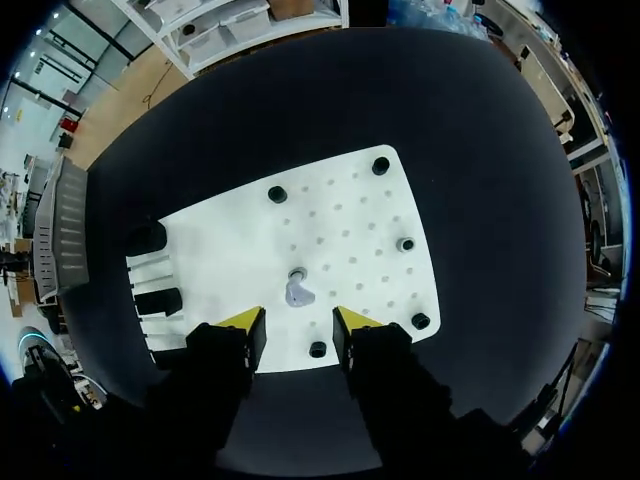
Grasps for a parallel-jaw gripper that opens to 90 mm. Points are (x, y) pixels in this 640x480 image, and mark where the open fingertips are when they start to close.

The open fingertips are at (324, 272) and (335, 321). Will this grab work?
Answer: No

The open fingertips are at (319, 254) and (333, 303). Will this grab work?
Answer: No

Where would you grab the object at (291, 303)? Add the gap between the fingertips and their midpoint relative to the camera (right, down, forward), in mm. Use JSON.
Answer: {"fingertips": [[276, 286], [330, 280]], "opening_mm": 39, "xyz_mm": [-3, 35, 144]}

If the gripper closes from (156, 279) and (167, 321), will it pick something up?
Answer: Yes

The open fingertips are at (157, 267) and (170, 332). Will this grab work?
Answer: Yes

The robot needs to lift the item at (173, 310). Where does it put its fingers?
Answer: [[158, 278], [169, 322]]

